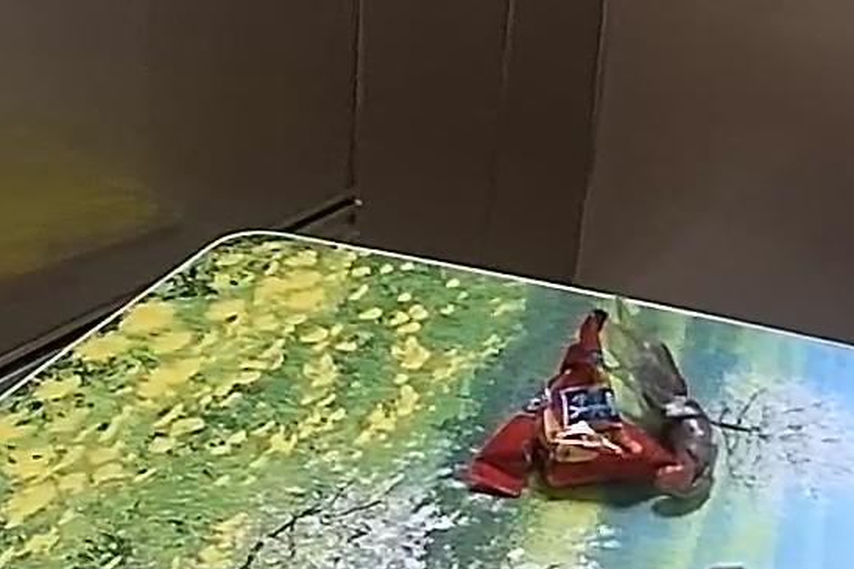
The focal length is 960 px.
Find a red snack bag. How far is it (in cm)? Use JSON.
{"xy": [574, 427], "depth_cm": 42.7}
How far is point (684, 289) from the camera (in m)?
1.364
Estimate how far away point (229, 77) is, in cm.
67.4
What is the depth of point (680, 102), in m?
1.262
